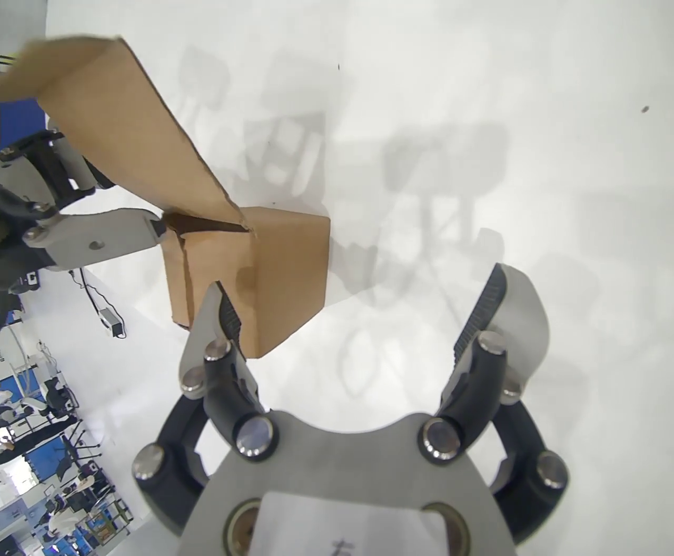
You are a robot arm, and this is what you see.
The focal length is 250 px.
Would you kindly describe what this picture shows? A two-fingered gripper hangs over a white surface, with an open brown cardboard box being touched by another robot gripper at the left and a cluttered room in the background.
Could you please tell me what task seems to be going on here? A robot seems to be opening or folding a cardboard box on a white surface.
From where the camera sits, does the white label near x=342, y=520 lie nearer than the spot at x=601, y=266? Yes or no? yes
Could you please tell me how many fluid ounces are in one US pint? 16 fluid ounces
